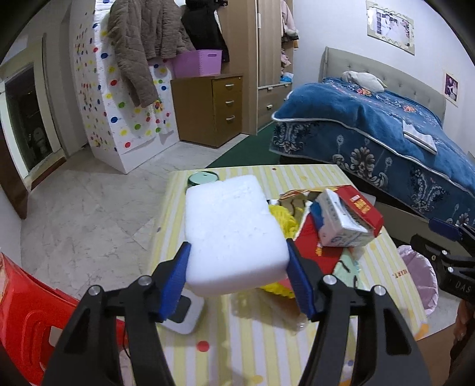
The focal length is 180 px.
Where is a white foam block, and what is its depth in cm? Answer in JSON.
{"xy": [240, 251], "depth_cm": 10.8}
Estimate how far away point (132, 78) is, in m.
0.80
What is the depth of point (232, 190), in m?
0.16
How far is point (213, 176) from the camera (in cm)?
38.0
